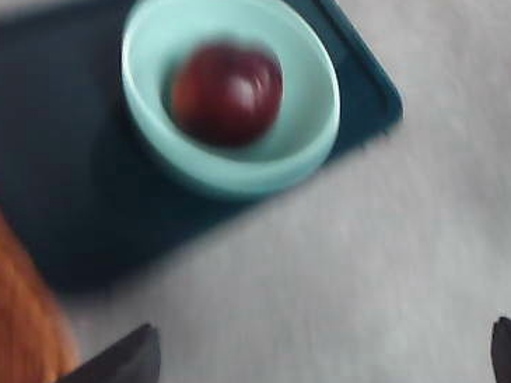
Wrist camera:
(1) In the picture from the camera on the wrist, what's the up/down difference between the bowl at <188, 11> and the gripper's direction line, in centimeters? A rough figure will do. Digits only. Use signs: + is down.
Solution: -4
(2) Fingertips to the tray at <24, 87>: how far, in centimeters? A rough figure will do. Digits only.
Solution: 30
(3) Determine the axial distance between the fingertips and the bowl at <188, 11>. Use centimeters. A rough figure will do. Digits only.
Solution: 28
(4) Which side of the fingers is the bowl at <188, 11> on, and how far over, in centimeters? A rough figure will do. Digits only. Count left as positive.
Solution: +8
